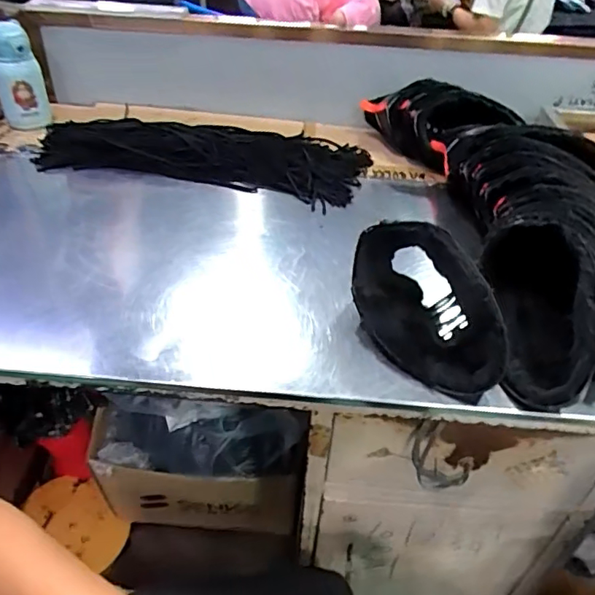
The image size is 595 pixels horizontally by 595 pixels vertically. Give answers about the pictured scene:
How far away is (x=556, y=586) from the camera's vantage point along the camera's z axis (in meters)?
0.973

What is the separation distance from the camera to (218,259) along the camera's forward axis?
700 millimetres

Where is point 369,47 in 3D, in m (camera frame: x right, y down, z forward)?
(0.129, -0.449, 0.954)

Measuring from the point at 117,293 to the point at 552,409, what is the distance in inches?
19.71

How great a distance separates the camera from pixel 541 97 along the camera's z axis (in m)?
0.977

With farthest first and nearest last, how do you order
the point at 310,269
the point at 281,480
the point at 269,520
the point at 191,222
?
the point at 269,520 > the point at 281,480 > the point at 191,222 > the point at 310,269

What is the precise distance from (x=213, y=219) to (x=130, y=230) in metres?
0.122

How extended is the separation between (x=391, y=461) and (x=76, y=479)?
816 millimetres

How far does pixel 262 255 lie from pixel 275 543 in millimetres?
691

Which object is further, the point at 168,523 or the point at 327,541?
the point at 168,523

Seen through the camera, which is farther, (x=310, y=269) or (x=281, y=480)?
(x=281, y=480)

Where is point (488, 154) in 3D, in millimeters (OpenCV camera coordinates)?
(266, -199, 741)

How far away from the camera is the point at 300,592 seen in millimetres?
688

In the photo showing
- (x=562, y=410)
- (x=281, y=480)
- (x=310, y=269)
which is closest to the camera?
(x=562, y=410)

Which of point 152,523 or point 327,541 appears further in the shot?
point 152,523

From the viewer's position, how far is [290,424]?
889mm

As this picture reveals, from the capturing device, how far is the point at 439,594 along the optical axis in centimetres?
80.7

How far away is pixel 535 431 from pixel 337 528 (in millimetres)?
300

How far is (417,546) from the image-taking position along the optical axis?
2.381 ft

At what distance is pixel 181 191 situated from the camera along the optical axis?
0.844 meters

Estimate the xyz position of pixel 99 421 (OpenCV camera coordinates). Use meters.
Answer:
(-0.383, 0.241, 1.030)

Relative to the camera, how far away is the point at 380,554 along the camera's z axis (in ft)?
2.447

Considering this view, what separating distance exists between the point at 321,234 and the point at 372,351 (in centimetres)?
22.4
